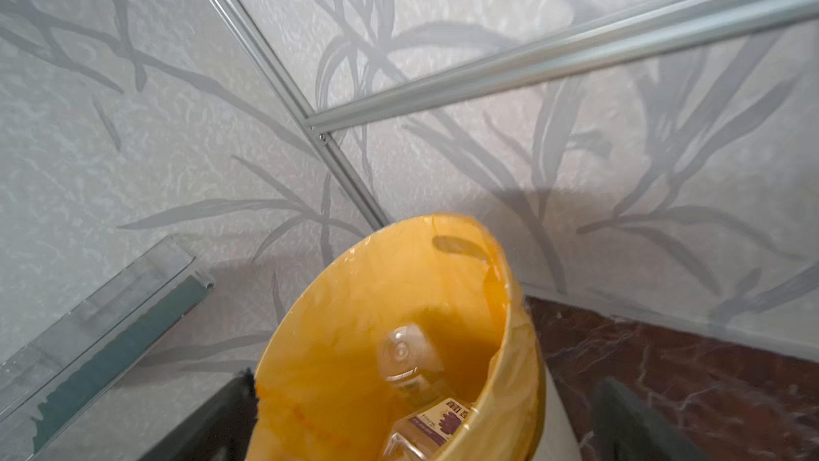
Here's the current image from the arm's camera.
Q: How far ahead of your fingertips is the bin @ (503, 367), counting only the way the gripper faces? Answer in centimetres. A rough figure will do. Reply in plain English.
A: The forward distance from the fingertips along the tool axis to the bin @ (503, 367) is 9 cm.
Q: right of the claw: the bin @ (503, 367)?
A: yep
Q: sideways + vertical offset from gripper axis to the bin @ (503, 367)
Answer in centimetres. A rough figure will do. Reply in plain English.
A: In the gripper frame, pointing the fingers straight at the bin @ (503, 367) calls for a shift of 6 cm to the right and 10 cm down.
